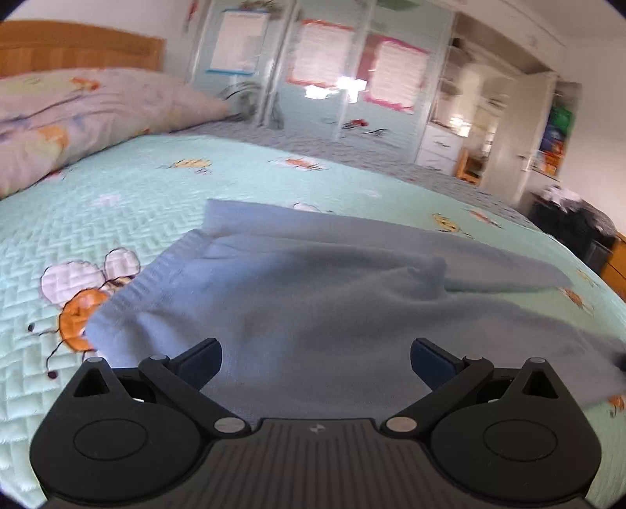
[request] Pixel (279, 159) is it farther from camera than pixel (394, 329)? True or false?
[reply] True
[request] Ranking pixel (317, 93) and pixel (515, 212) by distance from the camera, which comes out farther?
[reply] Pixel (317, 93)
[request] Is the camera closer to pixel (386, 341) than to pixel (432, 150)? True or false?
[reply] True
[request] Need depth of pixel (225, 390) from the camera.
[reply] 6.4 inches
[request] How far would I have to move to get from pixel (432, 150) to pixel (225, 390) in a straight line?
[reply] 106.1 inches
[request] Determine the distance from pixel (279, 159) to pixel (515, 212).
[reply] 48.2 inches
